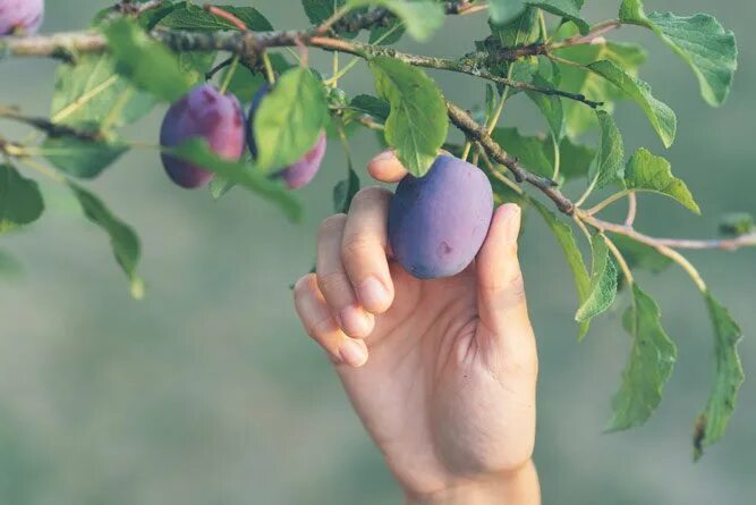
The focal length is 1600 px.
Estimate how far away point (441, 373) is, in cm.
79.3
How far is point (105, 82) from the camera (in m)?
0.539
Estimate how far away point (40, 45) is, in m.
0.506
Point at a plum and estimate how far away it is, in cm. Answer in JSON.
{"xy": [440, 218], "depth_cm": 62.4}
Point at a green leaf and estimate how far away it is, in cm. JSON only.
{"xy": [722, 378], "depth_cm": 66.9}
